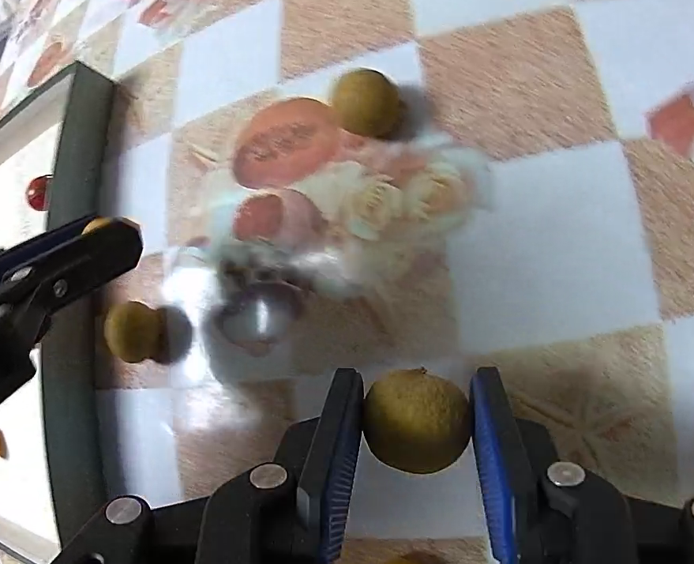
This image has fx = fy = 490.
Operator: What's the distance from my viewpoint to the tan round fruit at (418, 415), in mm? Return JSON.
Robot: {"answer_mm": 106}
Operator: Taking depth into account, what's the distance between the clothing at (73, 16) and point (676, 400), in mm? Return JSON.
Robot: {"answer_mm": null}
